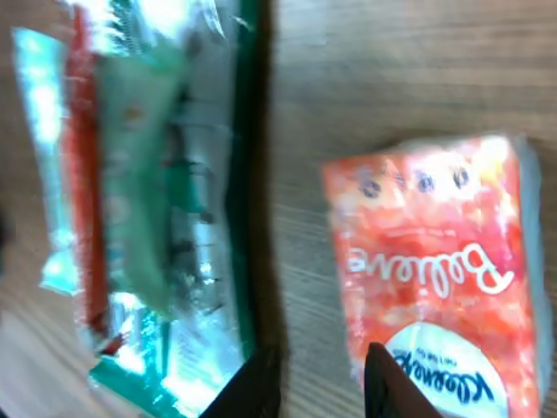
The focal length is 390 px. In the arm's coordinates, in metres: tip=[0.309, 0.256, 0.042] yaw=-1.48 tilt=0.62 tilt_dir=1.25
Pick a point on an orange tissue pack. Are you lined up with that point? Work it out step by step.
Orange tissue pack: at (441, 262)
Going straight down, the gripper lands at: (367, 323)
Gap right in the picture ≈ 0.021 m
Gap up in the picture ≈ 0.023 m
Picture right, in the arm's axes = (cos(yaw), sin(yaw)) = (cos(-1.48), sin(-1.48)) = (0.091, -0.996)
Picture up, in the arm's axes = (-sin(yaw), cos(yaw)) = (0.996, 0.091)
Move = gap right × picture right + gap up × picture up = 0.021 × (0.091, -0.996) + 0.023 × (0.996, 0.091) = (0.025, -0.019) m
Target = tip + move = (0.309, 0.256) + (0.025, -0.019) = (0.334, 0.237) m
Distance to move = √(0.025² + (-0.019)²) = 0.031 m
Lined up (within 0.02 m)? 0.031 ≥ 0.02, so no
